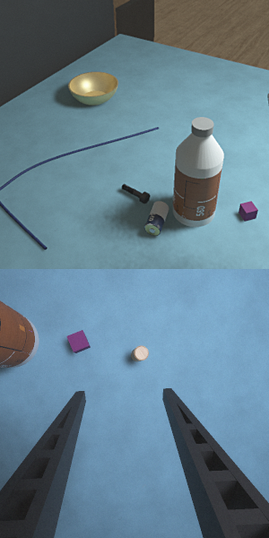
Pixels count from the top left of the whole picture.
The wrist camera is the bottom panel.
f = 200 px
Length of the straight line joining the block seen at (78, 342) and the spot at (203, 371)?
[A] 6.8 inches
[B] 9.6 inches
A
i need the depth for the block seen at (78, 342)
[A] 19.6 inches
[B] 2.1 inches
[C] 9.3 inches
[D] 4.4 inches
C
depth of the cylinder seen at (140, 353)
[A] 4.9 inches
[B] 9.2 inches
B
Give me the range from the camera to the spot at (161, 495).
[A] 12.0 inches
[B] 20.3 inches
[C] 7.1 inches
[D] 4.2 inches
A
From the camera, how far is the spot at (179, 385)?
[A] 7.3 inches
[B] 4.8 inches
[C] 17.0 inches
[D] 11.1 inches
D
Estimate the true distance between the spot at (0, 391) and the cylinder seen at (140, 353).
[A] 1.8 inches
[B] 2.9 inches
[C] 7.1 inches
[D] 4.5 inches
C
Could you estimate how far the spot at (203, 371) is from the camera?
[A] 11.2 inches
[B] 5.0 inches
[C] 7.5 inches
A
